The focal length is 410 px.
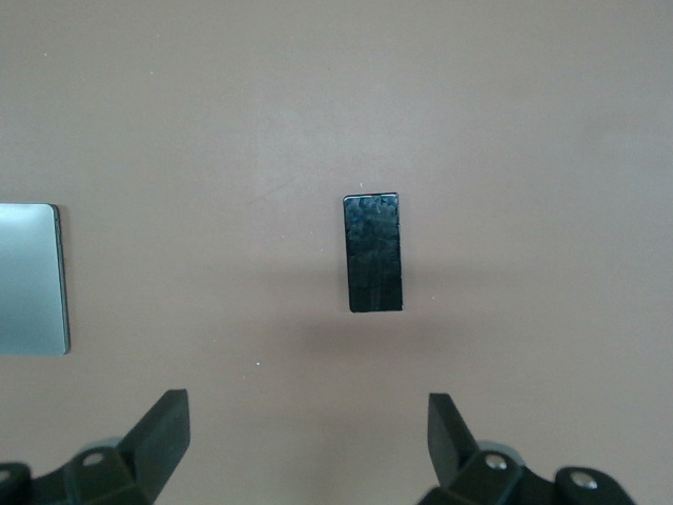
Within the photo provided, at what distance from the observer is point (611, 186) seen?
526mm

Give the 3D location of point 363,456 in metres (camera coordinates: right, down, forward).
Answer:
(0.035, 0.290, 0.582)

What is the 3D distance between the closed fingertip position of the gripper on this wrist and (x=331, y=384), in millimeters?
425

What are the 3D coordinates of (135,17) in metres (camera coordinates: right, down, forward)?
(-0.262, -0.305, 0.518)

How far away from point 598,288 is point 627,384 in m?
0.14

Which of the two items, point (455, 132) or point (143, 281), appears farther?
point (143, 281)

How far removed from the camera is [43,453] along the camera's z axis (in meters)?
0.60

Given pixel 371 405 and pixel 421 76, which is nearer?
pixel 421 76

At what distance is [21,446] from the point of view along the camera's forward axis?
1.956ft

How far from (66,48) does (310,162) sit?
13.80 inches

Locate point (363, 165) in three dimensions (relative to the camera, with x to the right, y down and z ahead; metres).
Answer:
(0.032, -0.116, 0.533)

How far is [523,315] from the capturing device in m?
0.55

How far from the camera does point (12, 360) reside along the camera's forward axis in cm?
58.0

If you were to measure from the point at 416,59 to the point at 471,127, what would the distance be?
111 millimetres

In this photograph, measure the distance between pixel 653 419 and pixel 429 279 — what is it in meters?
0.37

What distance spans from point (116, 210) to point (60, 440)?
35.2 centimetres

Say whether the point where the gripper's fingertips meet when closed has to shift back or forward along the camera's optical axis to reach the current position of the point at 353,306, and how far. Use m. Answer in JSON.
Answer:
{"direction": "forward", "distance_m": 0.382}

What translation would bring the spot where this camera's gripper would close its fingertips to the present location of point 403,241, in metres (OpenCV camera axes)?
(0.096, -0.077, 0.380)

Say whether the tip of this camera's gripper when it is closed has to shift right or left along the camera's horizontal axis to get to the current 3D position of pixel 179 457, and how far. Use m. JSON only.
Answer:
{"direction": "left", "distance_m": 0.046}

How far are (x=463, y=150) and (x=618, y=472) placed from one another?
0.51m

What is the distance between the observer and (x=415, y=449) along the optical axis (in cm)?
57.8

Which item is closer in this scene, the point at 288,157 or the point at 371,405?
the point at 288,157

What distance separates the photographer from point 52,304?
1.850 ft

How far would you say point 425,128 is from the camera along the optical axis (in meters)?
0.53

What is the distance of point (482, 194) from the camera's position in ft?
1.75
